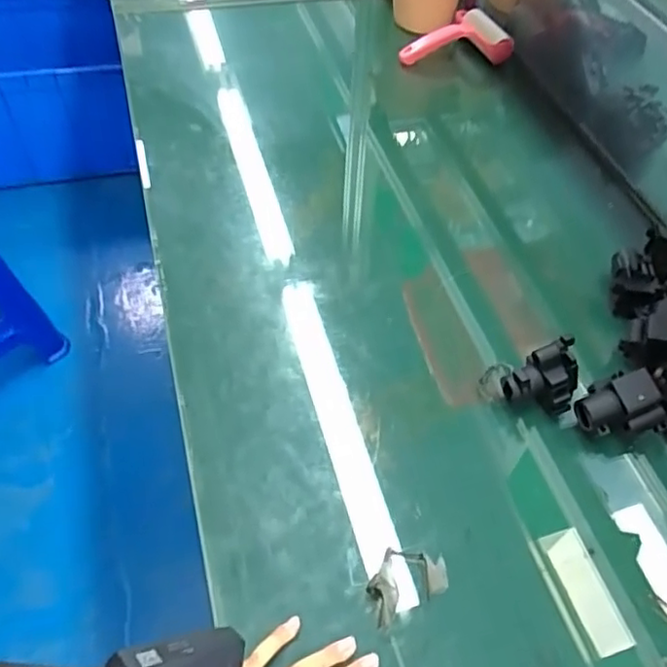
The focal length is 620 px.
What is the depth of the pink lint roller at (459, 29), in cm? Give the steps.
Endpoints: (398, 52), (513, 50)
Real span ≈ 18.1 cm
Apparent span = √((513 − 398)² + (52 − 50)²) = 115 px
Depth = focal length × real span ÷ apparent span = 620 × 18.1 ÷ 115 = 97.6 cm
